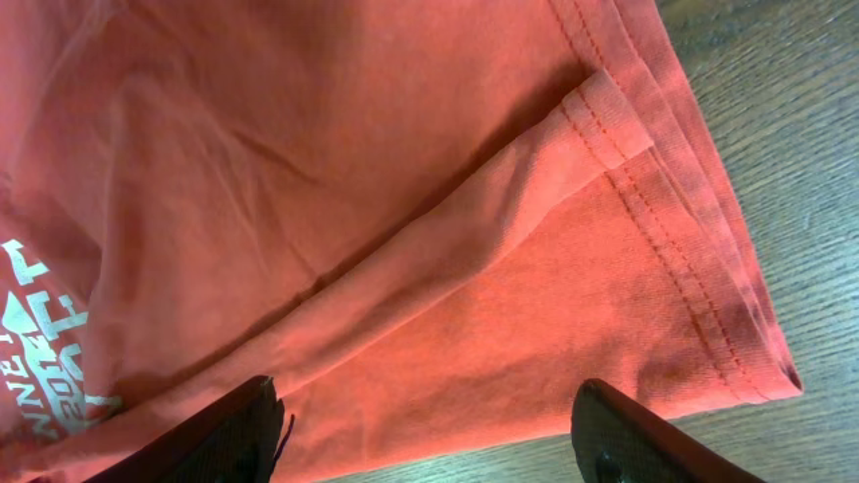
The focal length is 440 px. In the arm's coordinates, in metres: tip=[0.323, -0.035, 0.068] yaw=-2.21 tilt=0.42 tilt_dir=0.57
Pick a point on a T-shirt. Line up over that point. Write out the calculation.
T-shirt: at (377, 200)
Spot straight below the gripper: (506, 281)
Offset right in the picture ≈ -0.053 m
Offset up in the picture ≈ 0.026 m
Picture right, in the arm's axes = (cos(yaw), sin(yaw)) = (cos(-2.21), sin(-2.21)) = (-0.597, -0.803)
Picture up, in the arm's axes = (-sin(yaw), cos(yaw)) = (0.803, -0.597)
Move = offset right × picture right + offset up × picture up = -0.053 × (-0.597, -0.803) + 0.026 × (0.803, -0.597) = (0.053, 0.027) m
Target = tip + move = (0.323, -0.035) + (0.053, 0.027) = (0.376, -0.008) m
Distance to move = √(0.053² + 0.027²) = 0.059 m
Lined up before moving (within 0.02 m)? 0.059 ≥ 0.02, so no
